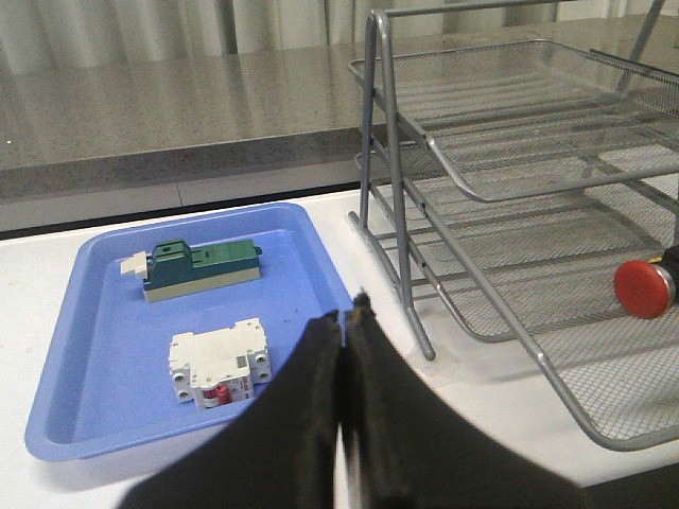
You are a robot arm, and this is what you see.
Give me the depth of the rack at pixel (401, 229). Measure in centimeters.
Approx. 46.3 centimetres.
Pick the farther one: the spot at (529, 101) or the spot at (423, 375).
The spot at (529, 101).
Let me check the distance from the rack at pixel (401, 229) to the spot at (360, 431). Measure in centimeters.
Approx. 38.6 centimetres.
